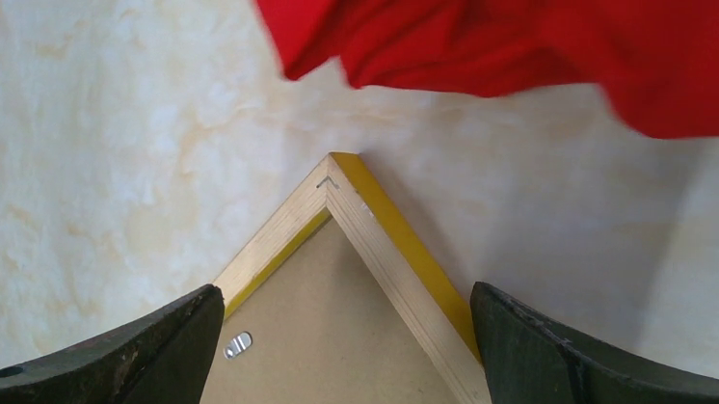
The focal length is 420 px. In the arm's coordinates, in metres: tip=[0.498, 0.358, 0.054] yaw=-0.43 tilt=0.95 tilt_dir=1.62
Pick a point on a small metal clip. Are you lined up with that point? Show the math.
Small metal clip: at (241, 342)
Spot straight below the gripper: (378, 282)
Gap right in the picture: about -0.084 m
Gap up in the picture: about -0.042 m
Picture right, in the arm's axes = (cos(yaw), sin(yaw)) = (cos(-0.43), sin(-0.43)) = (0.909, -0.417)
Picture up, in the arm's axes = (-sin(yaw), cos(yaw)) = (0.417, 0.909)
Move = gap right * picture right + gap up * picture up = -0.084 * (0.909, -0.417) + (-0.042) * (0.417, 0.909) = (-0.094, -0.003) m
Target = tip + move = (0.498, 0.358) + (-0.094, -0.003) = (0.404, 0.355) m
Distance to move = sqrt((-0.094)^2 + (-0.003)^2) = 0.094 m
Lined up (within 0.02 m)? 0.094 >= 0.02, so no
